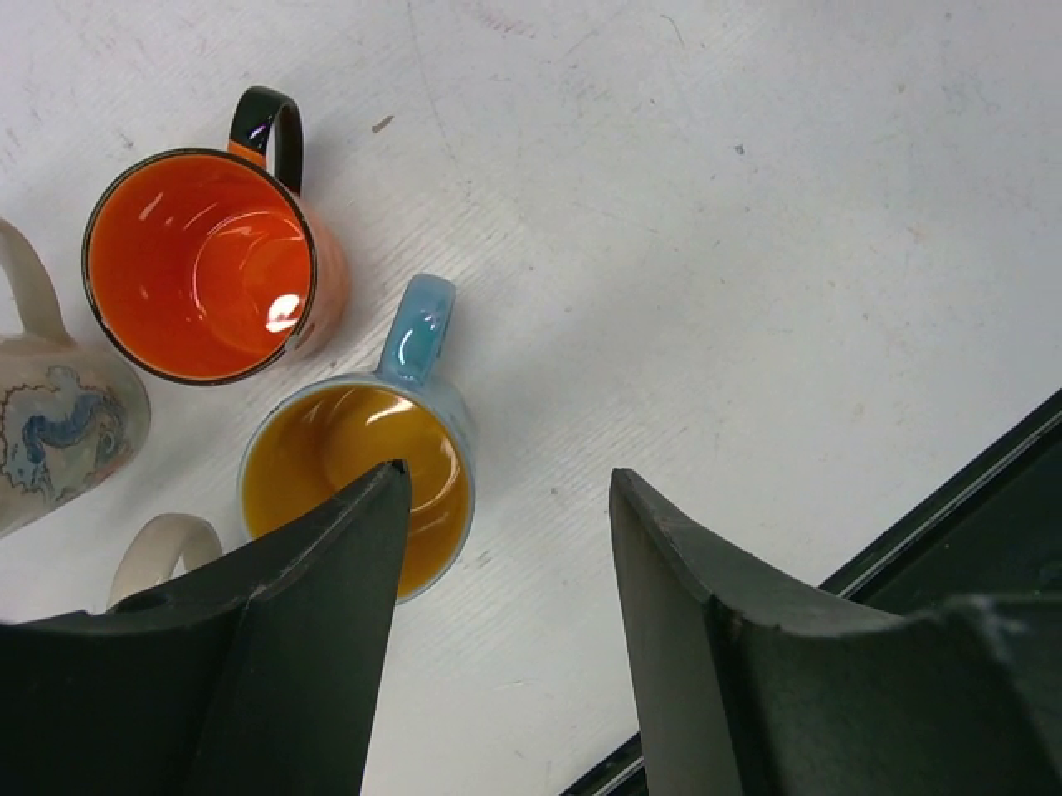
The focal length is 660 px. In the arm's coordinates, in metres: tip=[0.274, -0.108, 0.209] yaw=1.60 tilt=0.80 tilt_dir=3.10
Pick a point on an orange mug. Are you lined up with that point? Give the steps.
Orange mug: pixel (211, 272)
Spot straight below the gripper: (495, 406)
Offset right in the image: about -0.139 m
Offset up in the image: about 0.067 m
Image right, in the arm's axes = (cos(yaw), sin(yaw)) = (cos(1.60), sin(1.60)) = (-0.029, 1.000)
Image up, in the arm's axes = (-sin(yaw), cos(yaw)) = (-1.000, -0.029)
Move = offset right * image right + offset up * image up = -0.139 * (-0.029, 1.000) + 0.067 * (-1.000, -0.029) = (-0.063, -0.141) m
Target = tip + move = (0.274, -0.108) + (-0.063, -0.141) = (0.211, -0.249) m
Distance to move = sqrt((-0.063)^2 + (-0.141)^2) = 0.154 m
Lined up (within 0.02 m)? 0.154 >= 0.02, so no
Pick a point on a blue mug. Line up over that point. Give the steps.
Blue mug: pixel (329, 431)
Spot straight below the gripper: (495, 406)
Offset right in the image: about -0.083 m
Offset up in the image: about -0.012 m
Image right, in the arm's axes = (cos(yaw), sin(yaw)) = (cos(1.60), sin(1.60)) = (-0.029, 1.000)
Image up, in the arm's axes = (-sin(yaw), cos(yaw)) = (-1.000, -0.029)
Move = offset right * image right + offset up * image up = -0.083 * (-0.029, 1.000) + (-0.012) * (-1.000, -0.029) = (0.014, -0.083) m
Target = tip + move = (0.274, -0.108) + (0.014, -0.083) = (0.288, -0.191) m
Distance to move = sqrt(0.014^2 + (-0.083)^2) = 0.084 m
Lined up already (within 0.02 m)? 0.084 >= 0.02, so no
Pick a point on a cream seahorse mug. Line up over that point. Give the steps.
Cream seahorse mug: pixel (75, 410)
Spot straight below the gripper: (495, 406)
Offset right in the image: about -0.172 m
Offset up in the image: about 0.005 m
Image right, in the arm's axes = (cos(yaw), sin(yaw)) = (cos(1.60), sin(1.60)) = (-0.029, 1.000)
Image up, in the arm's axes = (-sin(yaw), cos(yaw)) = (-1.000, -0.029)
Move = offset right * image right + offset up * image up = -0.172 * (-0.029, 1.000) + 0.005 * (-1.000, -0.029) = (0.000, -0.172) m
Target = tip + move = (0.274, -0.108) + (0.000, -0.172) = (0.274, -0.280) m
Distance to move = sqrt(0.000^2 + (-0.172)^2) = 0.172 m
Lined up already (within 0.02 m)? 0.172 >= 0.02, so no
